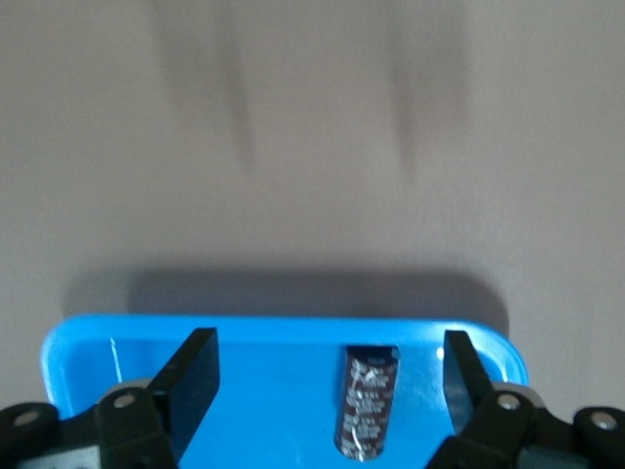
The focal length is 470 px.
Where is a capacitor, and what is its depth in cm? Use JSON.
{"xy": [368, 398], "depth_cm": 24.4}
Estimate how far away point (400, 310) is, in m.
0.262
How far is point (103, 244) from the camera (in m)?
0.269
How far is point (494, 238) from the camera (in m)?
0.246
